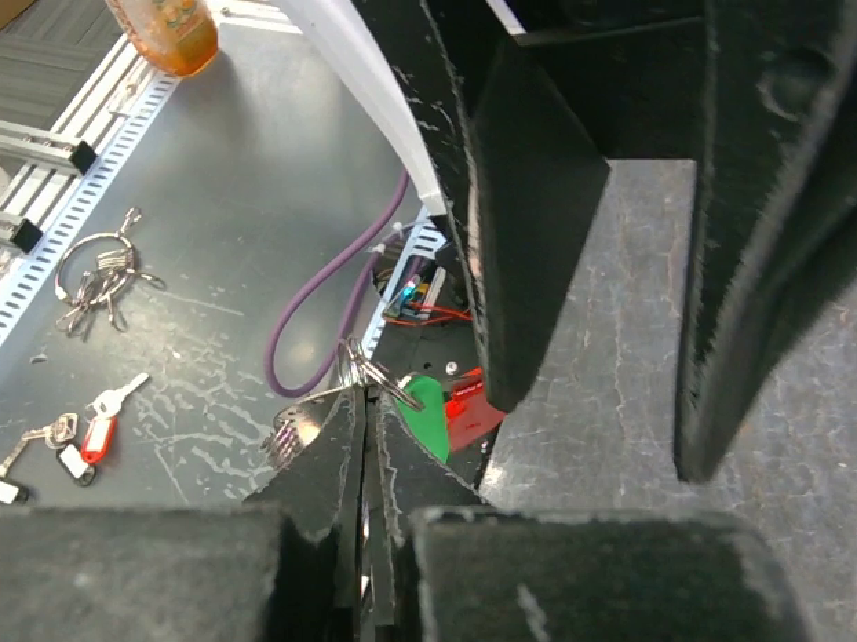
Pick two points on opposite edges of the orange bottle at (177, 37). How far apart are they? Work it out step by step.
Actual size: about 9.3 cm
Endpoints: (128, 37), (217, 37)
Size in the image = 217 - 128 = 89 px
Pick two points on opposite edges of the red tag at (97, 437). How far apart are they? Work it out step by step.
Actual size: about 3.9 cm
Endpoints: (89, 463), (104, 418)
Size in the image = sqrt((104 - 89)^2 + (463 - 418)^2) = 47 px
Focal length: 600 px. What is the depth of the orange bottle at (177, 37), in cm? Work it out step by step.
Distance from the camera = focal length * actual size / size in the image = 600 * 9.3 / 89 = 62.7 cm
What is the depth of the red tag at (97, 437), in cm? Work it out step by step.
Distance from the camera = focal length * actual size / size in the image = 600 * 3.9 / 47 = 49.8 cm
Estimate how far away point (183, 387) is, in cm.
51.5
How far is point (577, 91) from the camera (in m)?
0.145
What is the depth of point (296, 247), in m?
0.559
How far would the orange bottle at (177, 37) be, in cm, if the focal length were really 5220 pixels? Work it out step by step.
Distance from the camera = focal length * actual size / size in the image = 5220 * 9.3 / 89 = 545.5 cm
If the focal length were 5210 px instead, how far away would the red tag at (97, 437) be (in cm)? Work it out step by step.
Distance from the camera = focal length * actual size / size in the image = 5210 * 3.9 / 47 = 432.3 cm
